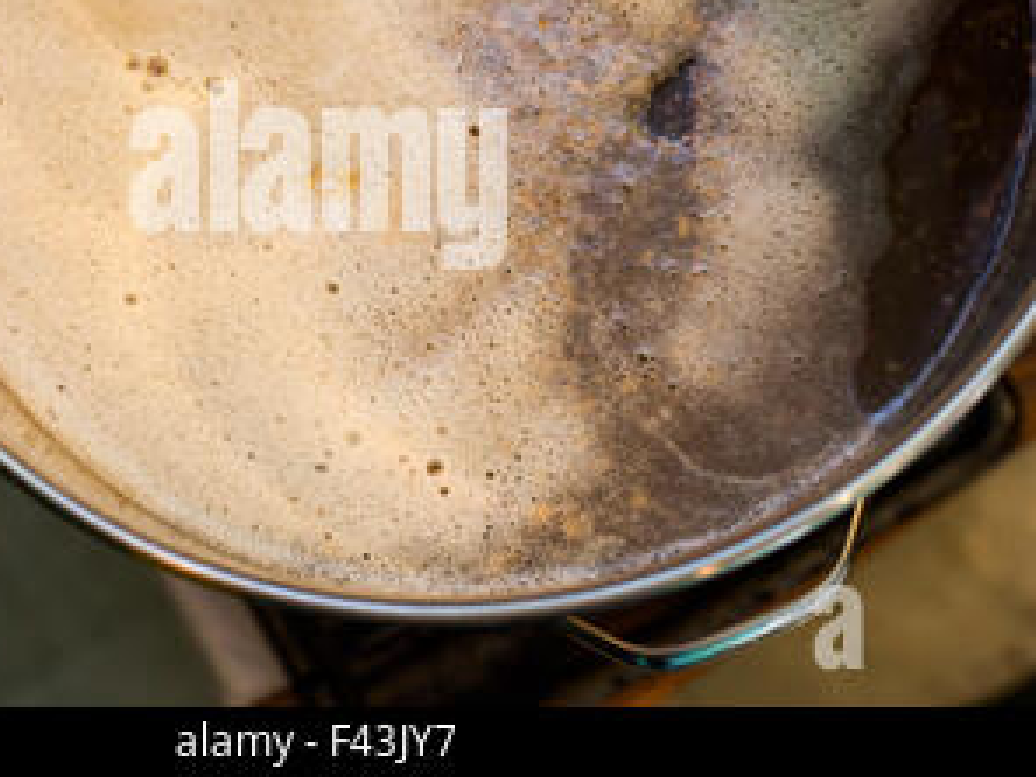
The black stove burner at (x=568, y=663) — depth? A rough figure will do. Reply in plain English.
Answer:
The black stove burner at (x=568, y=663) appears at a camera distance of 66 centimetres.
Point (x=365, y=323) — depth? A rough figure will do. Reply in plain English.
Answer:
Point (x=365, y=323) appears at a camera distance of 55 centimetres.
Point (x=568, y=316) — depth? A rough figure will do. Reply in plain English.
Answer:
Point (x=568, y=316) appears at a camera distance of 55 centimetres.
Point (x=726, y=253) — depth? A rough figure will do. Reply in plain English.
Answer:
Point (x=726, y=253) appears at a camera distance of 55 centimetres.
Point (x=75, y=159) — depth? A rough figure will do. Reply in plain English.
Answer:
Point (x=75, y=159) appears at a camera distance of 56 centimetres.
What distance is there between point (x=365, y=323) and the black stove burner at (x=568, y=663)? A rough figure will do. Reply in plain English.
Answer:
The distance separating point (x=365, y=323) and the black stove burner at (x=568, y=663) is roughly 17 centimetres.
